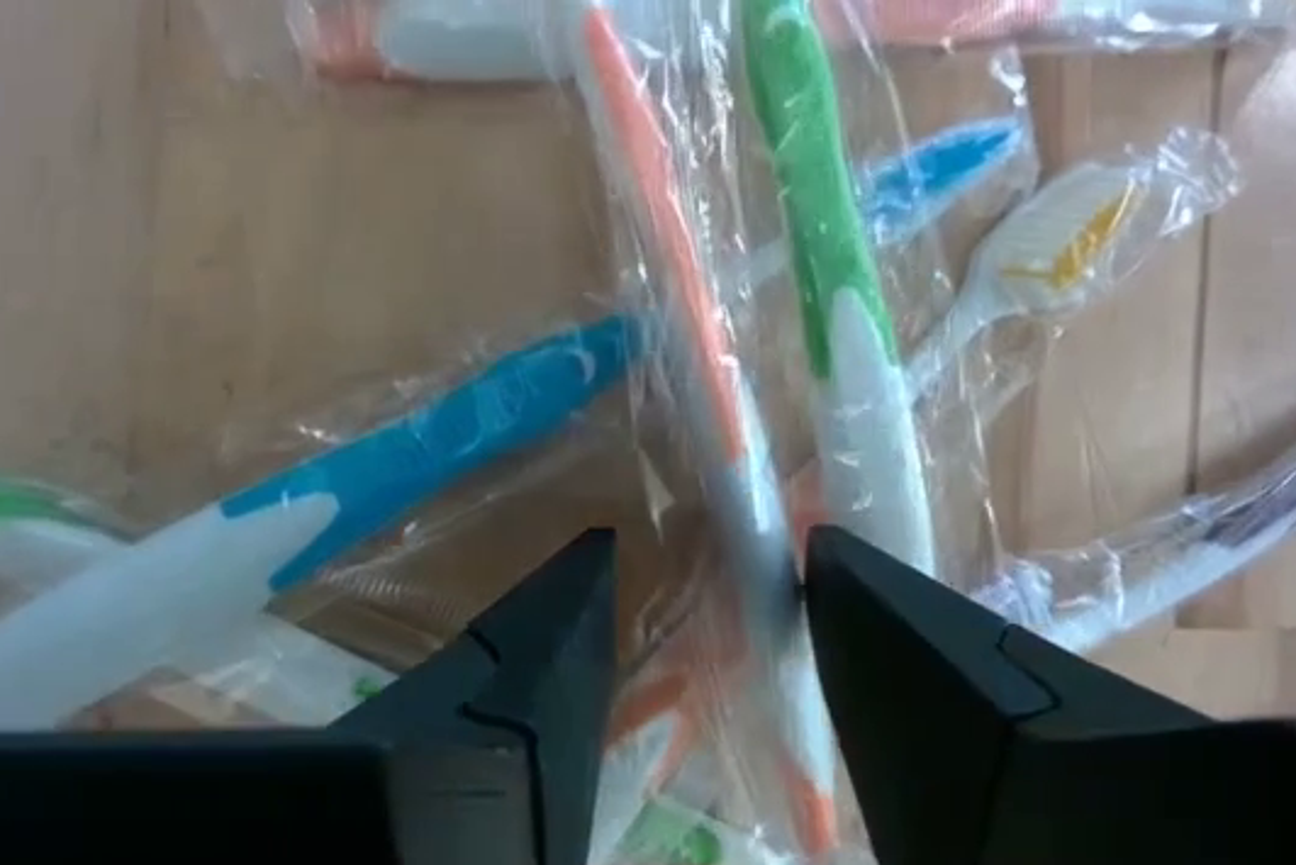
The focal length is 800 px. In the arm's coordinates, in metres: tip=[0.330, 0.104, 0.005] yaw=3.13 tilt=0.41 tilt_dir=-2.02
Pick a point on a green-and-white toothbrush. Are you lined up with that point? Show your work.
Green-and-white toothbrush: at (829, 293)
Where the gripper would land: (730, 565)
Offset right in the picture: about 0.015 m
Offset up in the picture: about 0.038 m
Picture right, in the arm's axes = (cos(yaw), sin(yaw)) = (cos(3.13), sin(3.13)) = (-1.000, 0.012)
Picture up, in the arm's axes = (-sin(yaw), cos(yaw)) = (-0.012, -1.000)
Move = offset right * picture right + offset up * picture up = 0.015 * (-1.000, 0.012) + 0.038 * (-0.012, -1.000) = (-0.015, -0.038) m
New position = tip + move = (0.330, 0.104) + (-0.015, -0.038) = (0.315, 0.066) m
Length of the move = sqrt((-0.015)^2 + (-0.038)^2) = 0.041 m
Lined up (within 0.02 m)? 0.041 >= 0.02, so no
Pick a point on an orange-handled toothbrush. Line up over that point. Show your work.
Orange-handled toothbrush: at (753, 498)
Where the gripper would land: (730, 565)
Offset right in the picture: about 0.003 m
Offset up in the picture: about 0.009 m
Picture right, in the arm's axes = (cos(yaw), sin(yaw)) = (cos(3.13), sin(3.13)) = (-1.000, 0.012)
Picture up, in the arm's axes = (-sin(yaw), cos(yaw)) = (-0.012, -1.000)
Move = offset right * picture right + offset up * picture up = 0.003 * (-1.000, 0.012) + 0.009 * (-0.012, -1.000) = (-0.003, -0.009) m
New position = tip + move = (0.330, 0.104) + (-0.003, -0.009) = (0.327, 0.095) m
Length of the move = sqrt((-0.003)^2 + (-0.009)^2) = 0.009 m
Already lined up (within 0.02 m)? 0.009 < 0.02, so yes
